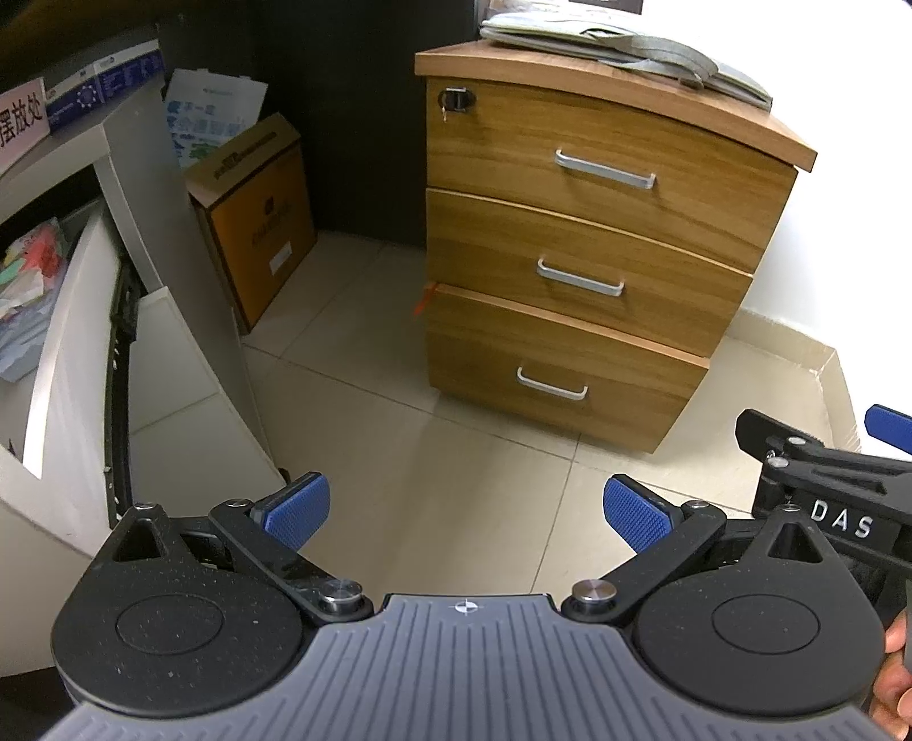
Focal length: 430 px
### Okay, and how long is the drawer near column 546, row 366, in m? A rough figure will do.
0.39

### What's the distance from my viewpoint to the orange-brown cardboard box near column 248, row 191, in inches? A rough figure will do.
29

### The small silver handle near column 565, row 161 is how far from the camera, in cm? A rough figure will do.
37

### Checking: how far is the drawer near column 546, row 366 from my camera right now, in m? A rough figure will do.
0.60

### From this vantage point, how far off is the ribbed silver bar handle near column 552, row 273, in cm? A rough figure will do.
47

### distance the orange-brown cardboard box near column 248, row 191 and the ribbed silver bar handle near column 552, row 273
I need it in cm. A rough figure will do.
67

